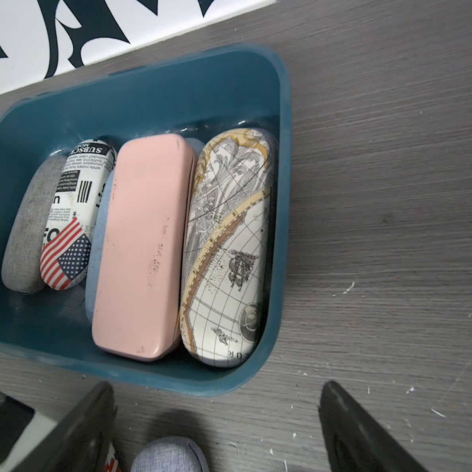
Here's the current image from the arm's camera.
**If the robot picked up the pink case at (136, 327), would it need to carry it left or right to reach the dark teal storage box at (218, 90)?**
right

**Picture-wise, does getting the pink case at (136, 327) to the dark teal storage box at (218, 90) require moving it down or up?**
up

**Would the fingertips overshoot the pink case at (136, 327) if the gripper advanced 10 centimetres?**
yep

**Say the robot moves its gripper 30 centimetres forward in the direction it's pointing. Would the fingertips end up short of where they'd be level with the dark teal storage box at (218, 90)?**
nope

